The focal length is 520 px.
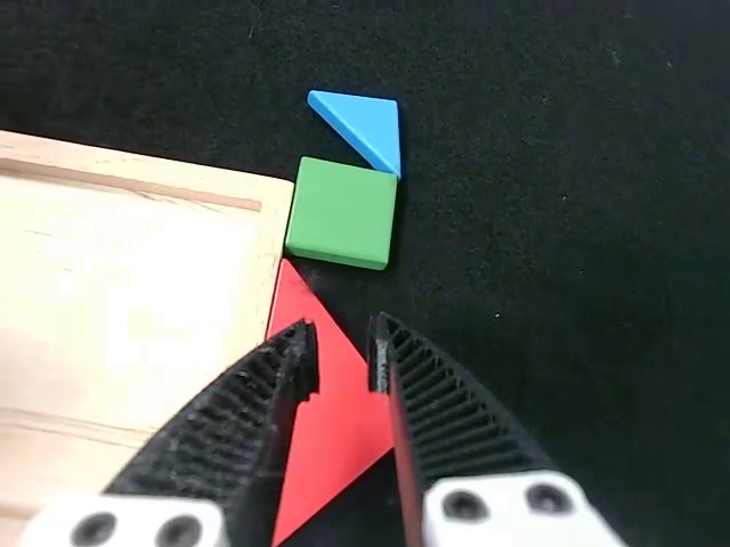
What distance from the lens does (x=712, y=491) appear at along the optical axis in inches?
6.75

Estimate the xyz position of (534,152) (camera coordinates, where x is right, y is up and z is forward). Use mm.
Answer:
(71, 46, 210)

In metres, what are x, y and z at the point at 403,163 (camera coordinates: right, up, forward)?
(0.017, 0.040, 0.200)

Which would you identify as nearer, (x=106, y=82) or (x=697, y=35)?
(x=106, y=82)

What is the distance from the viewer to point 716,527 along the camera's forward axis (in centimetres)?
16.7

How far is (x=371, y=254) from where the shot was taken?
0.174 m

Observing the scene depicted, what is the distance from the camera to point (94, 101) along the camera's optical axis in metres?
0.191

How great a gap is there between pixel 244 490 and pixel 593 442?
134mm

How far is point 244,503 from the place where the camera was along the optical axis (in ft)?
0.255

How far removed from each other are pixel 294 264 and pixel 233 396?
0.266 feet

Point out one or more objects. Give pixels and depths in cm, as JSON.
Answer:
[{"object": "blue triangle", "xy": [365, 127], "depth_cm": 19.3}, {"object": "red triangle", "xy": [331, 432], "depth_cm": 15.7}, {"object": "green square", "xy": [342, 213], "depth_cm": 17.8}]

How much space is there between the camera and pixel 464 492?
3.11 inches

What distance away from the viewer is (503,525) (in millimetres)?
74

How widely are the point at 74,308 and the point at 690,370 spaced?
8.26 inches

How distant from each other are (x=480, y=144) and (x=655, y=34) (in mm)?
115

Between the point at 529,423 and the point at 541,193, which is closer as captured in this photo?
the point at 529,423

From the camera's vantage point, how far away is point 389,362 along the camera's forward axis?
4.86 inches
